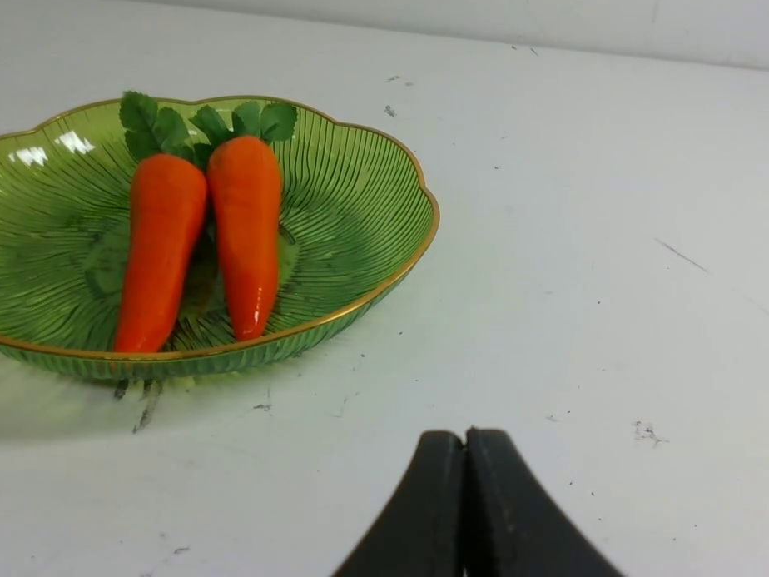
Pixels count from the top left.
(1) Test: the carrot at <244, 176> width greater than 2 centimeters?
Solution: yes
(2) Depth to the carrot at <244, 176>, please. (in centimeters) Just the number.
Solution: 38.5
